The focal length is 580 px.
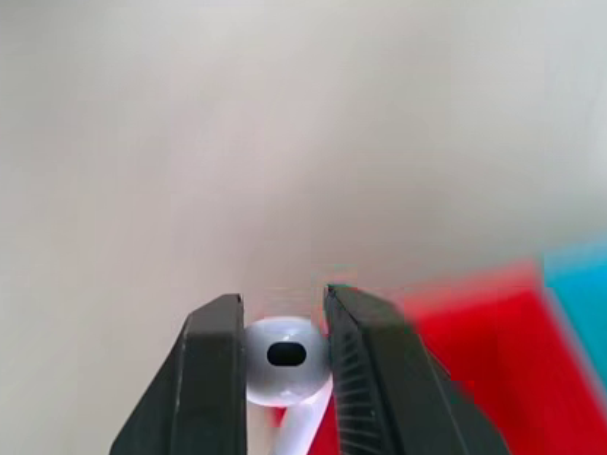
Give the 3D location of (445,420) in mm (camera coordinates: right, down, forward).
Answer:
(16, 22, 64)

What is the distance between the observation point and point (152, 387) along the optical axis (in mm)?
71

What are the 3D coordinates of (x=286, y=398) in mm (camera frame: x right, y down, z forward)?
(-3, 29, 94)

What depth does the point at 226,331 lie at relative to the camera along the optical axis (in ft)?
0.250

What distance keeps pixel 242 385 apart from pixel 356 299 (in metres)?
0.026

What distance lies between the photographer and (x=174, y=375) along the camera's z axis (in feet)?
0.231

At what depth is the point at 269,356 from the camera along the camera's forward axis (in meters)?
0.094

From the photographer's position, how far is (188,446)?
6.0cm

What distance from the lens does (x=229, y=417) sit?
0.063 m

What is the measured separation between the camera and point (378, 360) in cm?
7.1

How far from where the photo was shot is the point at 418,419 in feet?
0.209

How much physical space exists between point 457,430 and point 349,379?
2.0 cm

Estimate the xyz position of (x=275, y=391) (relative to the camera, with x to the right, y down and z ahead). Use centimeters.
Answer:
(-0.5, 2.7, 9.3)

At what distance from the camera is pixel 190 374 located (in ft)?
0.228
